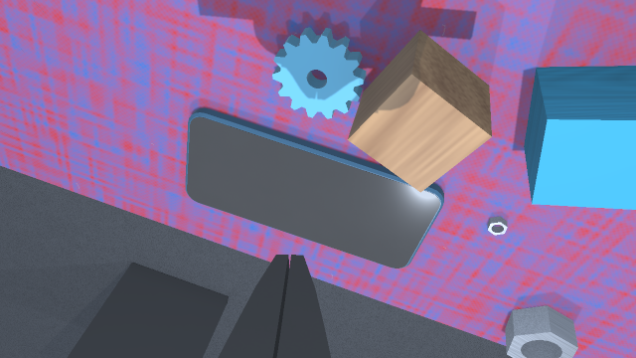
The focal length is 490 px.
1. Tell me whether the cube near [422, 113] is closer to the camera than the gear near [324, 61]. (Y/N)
Y
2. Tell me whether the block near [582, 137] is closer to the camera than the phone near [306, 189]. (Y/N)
Y
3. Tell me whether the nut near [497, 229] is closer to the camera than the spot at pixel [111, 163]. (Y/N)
Y
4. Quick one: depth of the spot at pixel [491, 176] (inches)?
10.4
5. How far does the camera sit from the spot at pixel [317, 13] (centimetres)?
23.0
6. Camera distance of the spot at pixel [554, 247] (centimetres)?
28.7
